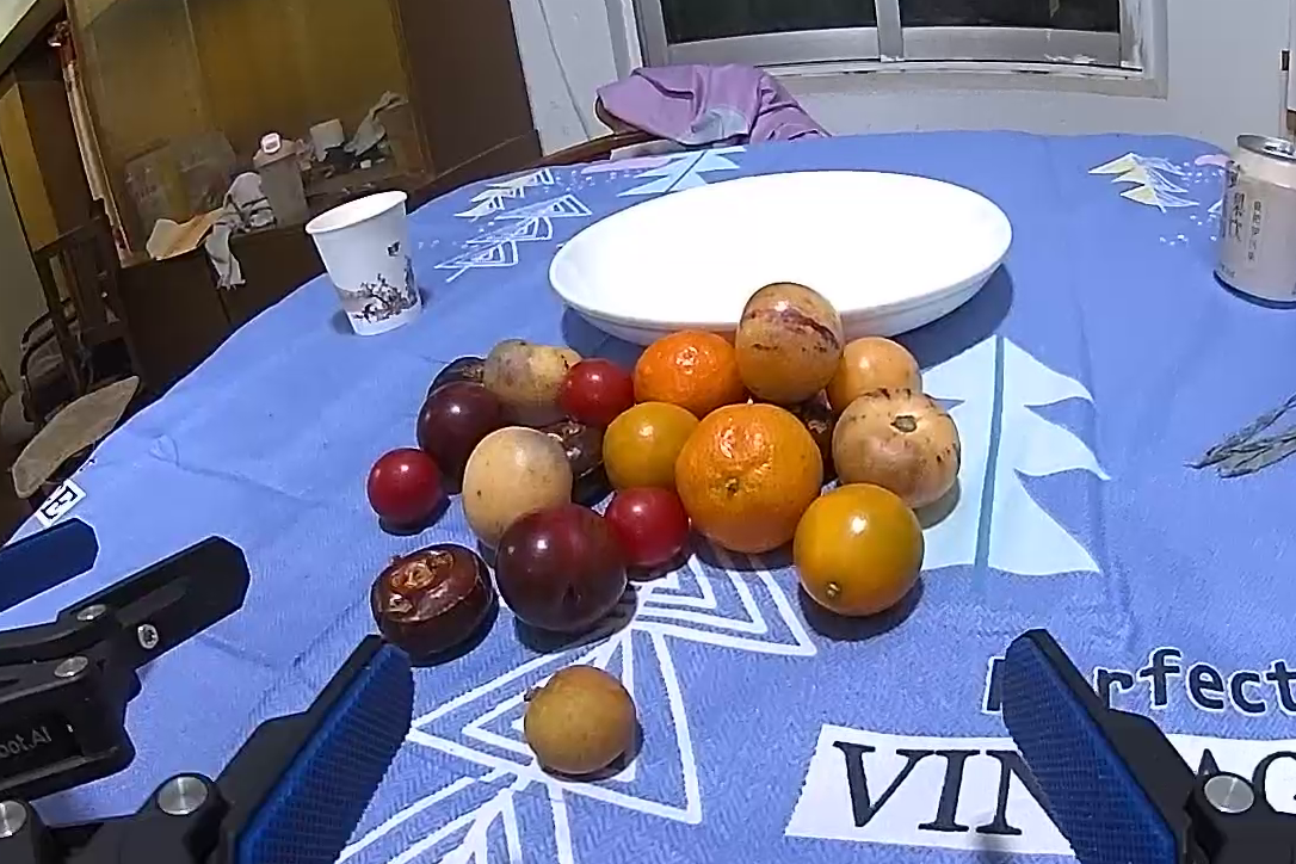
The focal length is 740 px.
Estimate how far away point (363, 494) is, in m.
0.30
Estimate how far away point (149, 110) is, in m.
1.35
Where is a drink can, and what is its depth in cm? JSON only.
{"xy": [1272, 198], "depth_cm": 30.2}
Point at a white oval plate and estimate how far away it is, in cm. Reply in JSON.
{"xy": [894, 246], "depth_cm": 43.3}
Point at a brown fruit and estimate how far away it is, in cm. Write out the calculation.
Location: (894, 440)
Edges: (838, 422), (958, 466)
Size in pixels = sqrt((958 - 838)^2 + (466 - 422)^2) = 128 px
Real size ≈ 4.3 cm
Distance = focal length * real size / size in pixels = 740 * 4.3 / 128 = 24.9 cm
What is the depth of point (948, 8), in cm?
132.3
